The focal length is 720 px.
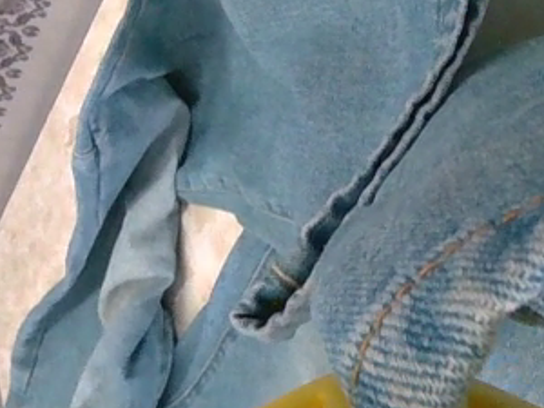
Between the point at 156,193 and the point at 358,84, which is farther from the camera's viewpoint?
the point at 156,193

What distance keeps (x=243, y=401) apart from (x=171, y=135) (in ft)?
0.615

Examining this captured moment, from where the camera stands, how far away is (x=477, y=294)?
0.065 meters

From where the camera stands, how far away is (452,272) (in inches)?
2.64

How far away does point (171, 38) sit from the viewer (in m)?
0.452

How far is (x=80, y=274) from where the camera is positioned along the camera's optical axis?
59.9 cm

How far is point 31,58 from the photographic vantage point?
0.729 m

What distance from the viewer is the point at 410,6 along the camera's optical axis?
10.04 inches

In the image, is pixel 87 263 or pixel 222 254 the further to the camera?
pixel 87 263

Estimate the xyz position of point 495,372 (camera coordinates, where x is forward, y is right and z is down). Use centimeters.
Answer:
(30.0, 9.5, 7.2)

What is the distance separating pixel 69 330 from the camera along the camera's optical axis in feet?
2.163

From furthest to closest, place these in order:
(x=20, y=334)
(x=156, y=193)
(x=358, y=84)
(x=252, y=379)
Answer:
(x=20, y=334)
(x=156, y=193)
(x=252, y=379)
(x=358, y=84)

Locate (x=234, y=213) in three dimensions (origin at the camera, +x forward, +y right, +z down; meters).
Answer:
(0.484, -0.023, 0.005)

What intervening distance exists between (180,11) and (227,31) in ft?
0.098

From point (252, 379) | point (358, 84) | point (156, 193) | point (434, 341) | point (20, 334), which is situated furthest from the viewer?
point (20, 334)

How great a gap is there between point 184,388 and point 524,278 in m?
0.494

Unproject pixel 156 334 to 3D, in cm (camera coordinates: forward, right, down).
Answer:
(55.4, -8.3, 9.6)

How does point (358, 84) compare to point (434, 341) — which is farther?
point (358, 84)

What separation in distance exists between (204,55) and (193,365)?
21.9cm

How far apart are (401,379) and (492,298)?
0.012 metres

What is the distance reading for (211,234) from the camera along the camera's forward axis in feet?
1.718

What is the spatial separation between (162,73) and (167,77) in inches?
0.58

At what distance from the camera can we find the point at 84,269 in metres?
0.596
